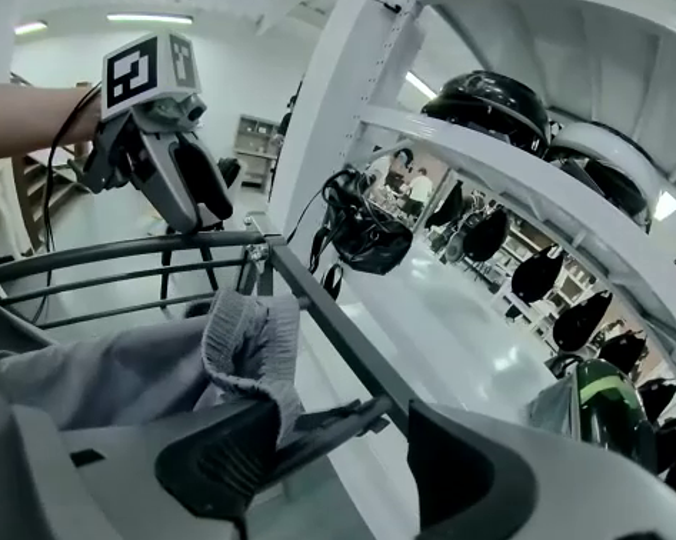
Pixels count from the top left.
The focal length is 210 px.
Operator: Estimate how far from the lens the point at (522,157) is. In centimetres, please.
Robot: 26.7 cm
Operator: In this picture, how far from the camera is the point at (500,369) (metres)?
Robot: 0.487 m
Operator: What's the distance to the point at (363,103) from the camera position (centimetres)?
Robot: 56.7 cm
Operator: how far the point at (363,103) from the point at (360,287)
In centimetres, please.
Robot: 54.7 cm
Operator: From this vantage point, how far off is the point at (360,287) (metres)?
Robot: 0.597 m
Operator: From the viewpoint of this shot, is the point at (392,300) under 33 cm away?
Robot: nope
